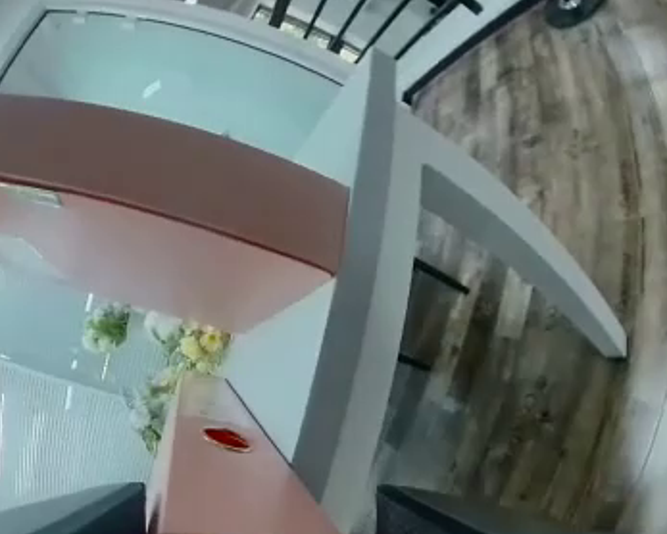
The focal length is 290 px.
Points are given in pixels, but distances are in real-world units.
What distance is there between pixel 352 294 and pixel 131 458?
5.114 ft

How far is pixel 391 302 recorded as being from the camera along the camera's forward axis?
172mm

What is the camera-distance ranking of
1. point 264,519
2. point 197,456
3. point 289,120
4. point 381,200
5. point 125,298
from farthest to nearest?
point 289,120 > point 125,298 > point 381,200 > point 197,456 > point 264,519

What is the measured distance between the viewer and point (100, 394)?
0.969 metres

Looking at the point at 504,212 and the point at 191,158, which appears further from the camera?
the point at 504,212

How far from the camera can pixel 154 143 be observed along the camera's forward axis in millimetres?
127

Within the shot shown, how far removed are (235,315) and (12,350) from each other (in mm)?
1505

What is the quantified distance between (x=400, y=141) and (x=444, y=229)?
44.49 inches

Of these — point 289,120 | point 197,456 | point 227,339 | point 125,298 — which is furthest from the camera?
point 289,120

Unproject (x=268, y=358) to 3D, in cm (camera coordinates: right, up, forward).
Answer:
(-4.7, -6.7, 20.5)

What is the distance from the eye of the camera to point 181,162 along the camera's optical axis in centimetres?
13.1

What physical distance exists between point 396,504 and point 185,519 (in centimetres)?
5.9

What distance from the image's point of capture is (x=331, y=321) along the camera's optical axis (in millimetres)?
146

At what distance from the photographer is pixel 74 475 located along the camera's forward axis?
32.06 inches

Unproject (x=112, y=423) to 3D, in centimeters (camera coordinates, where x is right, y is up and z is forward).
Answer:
(-102.9, -71.1, 96.8)

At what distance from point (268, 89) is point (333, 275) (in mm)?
2050

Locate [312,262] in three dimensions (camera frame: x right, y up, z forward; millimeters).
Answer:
(-10, 3, 150)

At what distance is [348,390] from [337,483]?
0.166 feet

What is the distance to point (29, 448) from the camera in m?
0.730

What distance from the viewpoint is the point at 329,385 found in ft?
0.452

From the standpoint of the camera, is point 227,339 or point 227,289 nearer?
point 227,289

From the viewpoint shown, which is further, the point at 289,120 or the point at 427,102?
the point at 289,120

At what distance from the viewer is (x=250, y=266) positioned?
15.8 cm
